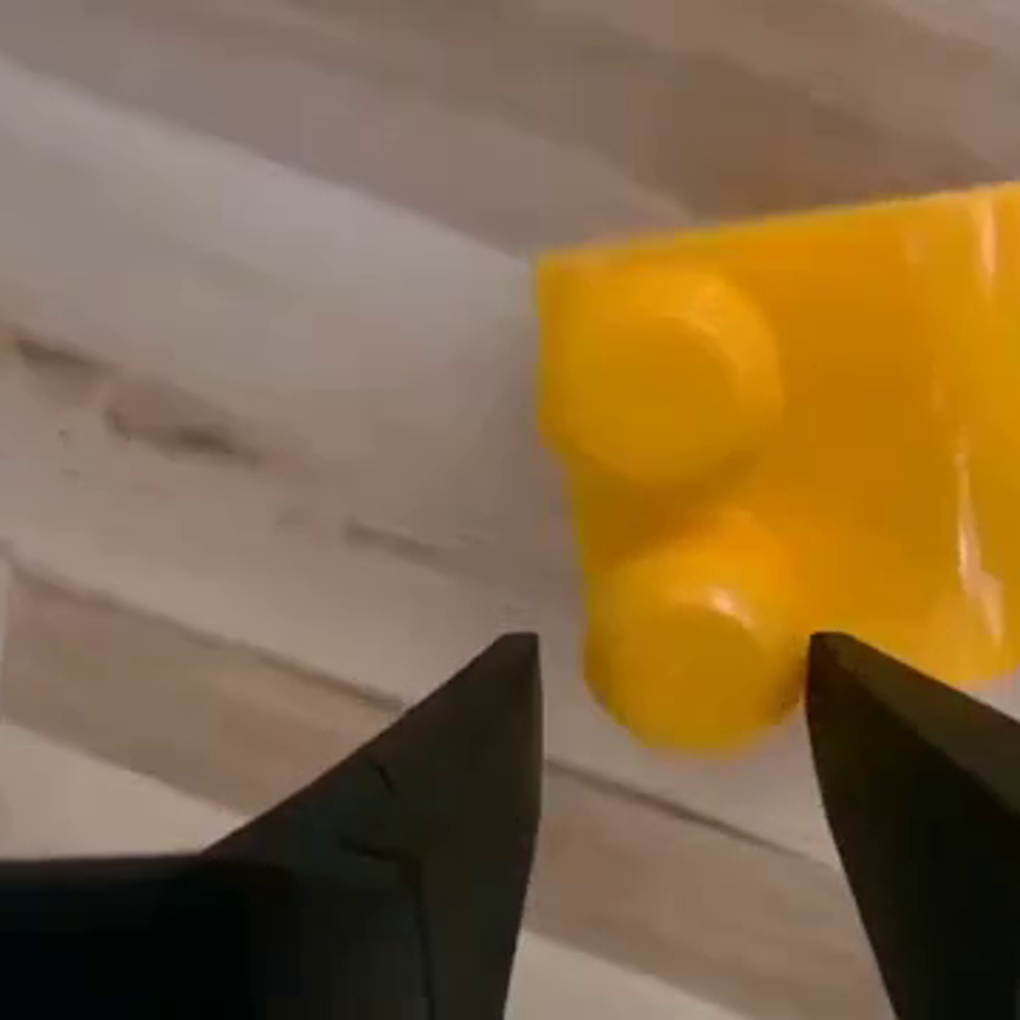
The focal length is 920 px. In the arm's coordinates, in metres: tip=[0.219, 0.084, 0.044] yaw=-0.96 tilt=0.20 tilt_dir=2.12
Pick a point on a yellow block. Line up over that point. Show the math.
Yellow block: at (797, 451)
Where the gripper would land: (690, 667)
Offset right in the image ≈ 0.010 m
Offset up in the image ≈ 0.023 m
Image right, in the arm's axes = (cos(yaw), sin(yaw)) = (cos(-0.96), sin(-0.96)) = (0.574, -0.819)
Image up, in the arm's axes = (-sin(yaw), cos(yaw)) = (0.819, 0.574)
Move = offset right * image right + offset up * image up = 0.010 * (0.574, -0.819) + 0.023 * (0.819, 0.574) = (0.025, 0.005) m
Goal = tip + move = (0.219, 0.084) + (0.025, 0.005) = (0.244, 0.089) m
Distance to move = sqrt(0.025^2 + 0.005^2) = 0.025 m
Lined up before the move (within 0.02 m)? 0.025 >= 0.02, so no
